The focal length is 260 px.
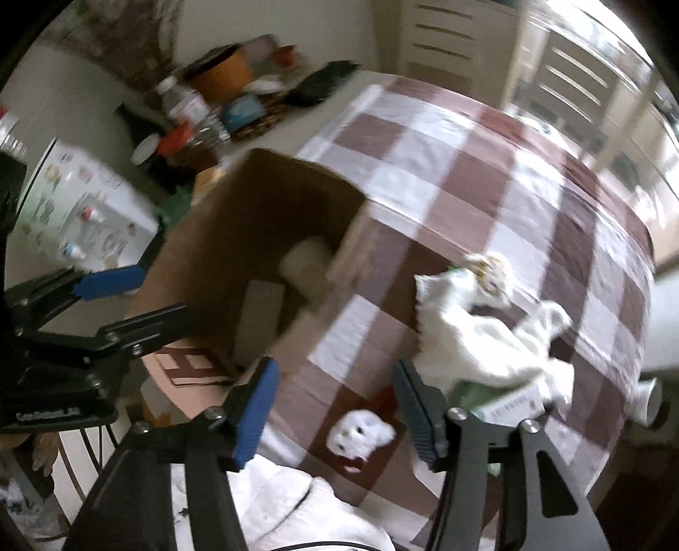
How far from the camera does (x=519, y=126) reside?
13.78 inches

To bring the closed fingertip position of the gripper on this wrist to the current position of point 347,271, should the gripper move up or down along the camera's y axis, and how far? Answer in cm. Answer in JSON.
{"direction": "up", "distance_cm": 5.4}

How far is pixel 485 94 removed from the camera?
73.3 centimetres

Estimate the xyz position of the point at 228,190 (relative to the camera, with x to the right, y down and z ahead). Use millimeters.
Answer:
(-107, -104, 233)

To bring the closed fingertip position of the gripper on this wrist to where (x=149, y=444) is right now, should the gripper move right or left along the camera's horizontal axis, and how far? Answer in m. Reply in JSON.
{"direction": "left", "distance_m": 0.059}

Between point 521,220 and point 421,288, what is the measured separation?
20.6cm

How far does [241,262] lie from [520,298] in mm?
373

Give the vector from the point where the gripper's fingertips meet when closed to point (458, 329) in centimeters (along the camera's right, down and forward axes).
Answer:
(12.1, 0.0, 10.7)

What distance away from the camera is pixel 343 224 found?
10.14 inches

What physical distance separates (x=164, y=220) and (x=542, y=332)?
653mm

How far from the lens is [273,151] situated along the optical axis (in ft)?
0.699

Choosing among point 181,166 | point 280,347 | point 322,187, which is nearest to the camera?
point 280,347

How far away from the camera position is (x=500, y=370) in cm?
22.0

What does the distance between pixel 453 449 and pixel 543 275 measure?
1.180ft

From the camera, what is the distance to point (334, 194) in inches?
8.57

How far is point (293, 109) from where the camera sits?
45.7cm

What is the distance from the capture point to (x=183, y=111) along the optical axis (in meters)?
0.328

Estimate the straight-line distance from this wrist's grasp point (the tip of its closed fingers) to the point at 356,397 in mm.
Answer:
198

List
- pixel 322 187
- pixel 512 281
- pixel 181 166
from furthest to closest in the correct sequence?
pixel 181 166 → pixel 512 281 → pixel 322 187

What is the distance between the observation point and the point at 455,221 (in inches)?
13.07

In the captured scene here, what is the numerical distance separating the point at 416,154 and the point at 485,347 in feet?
1.035

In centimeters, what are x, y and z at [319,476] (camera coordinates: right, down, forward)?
(-2.0, 24.3, 28.3)

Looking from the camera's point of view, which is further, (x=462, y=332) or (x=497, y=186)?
(x=497, y=186)

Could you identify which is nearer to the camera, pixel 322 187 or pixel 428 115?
pixel 322 187

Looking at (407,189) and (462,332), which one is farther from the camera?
(407,189)

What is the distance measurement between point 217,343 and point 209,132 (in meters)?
0.402

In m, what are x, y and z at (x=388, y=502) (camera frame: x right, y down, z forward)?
(0.072, 0.278, 0.257)
